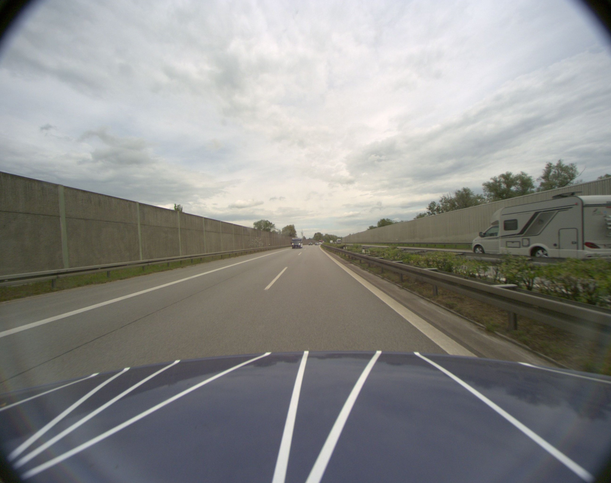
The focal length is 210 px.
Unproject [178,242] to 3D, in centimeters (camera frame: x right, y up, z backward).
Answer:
(-1022, 11, -1715)

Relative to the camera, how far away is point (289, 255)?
24795 mm

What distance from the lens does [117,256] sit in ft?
38.8

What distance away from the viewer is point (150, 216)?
47.0 feet

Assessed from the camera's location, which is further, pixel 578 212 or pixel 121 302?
pixel 578 212

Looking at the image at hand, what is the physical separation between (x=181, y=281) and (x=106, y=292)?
2.45 metres

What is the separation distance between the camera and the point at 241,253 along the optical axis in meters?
29.0

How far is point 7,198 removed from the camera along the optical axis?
25.2ft

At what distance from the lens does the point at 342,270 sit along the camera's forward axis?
12.1m

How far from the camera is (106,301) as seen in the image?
6.45m

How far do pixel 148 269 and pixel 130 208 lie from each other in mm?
3787

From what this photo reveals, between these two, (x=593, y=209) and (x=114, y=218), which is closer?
(x=593, y=209)

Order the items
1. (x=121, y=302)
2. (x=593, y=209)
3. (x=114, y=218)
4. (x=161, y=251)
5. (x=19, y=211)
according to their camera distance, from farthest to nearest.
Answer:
(x=161, y=251), (x=114, y=218), (x=19, y=211), (x=593, y=209), (x=121, y=302)

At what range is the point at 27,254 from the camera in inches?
320

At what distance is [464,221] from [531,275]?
25.1 meters

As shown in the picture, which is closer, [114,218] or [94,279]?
[94,279]

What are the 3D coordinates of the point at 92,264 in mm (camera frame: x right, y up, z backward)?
(-10434, -1003, -10464)

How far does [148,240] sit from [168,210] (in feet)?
10.2

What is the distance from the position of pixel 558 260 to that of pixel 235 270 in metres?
14.9

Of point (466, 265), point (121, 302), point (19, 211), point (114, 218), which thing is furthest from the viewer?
point (114, 218)

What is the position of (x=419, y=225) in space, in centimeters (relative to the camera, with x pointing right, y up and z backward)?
(1828, 303, -3478)

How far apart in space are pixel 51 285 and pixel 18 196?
3468 mm

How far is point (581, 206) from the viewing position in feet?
25.5
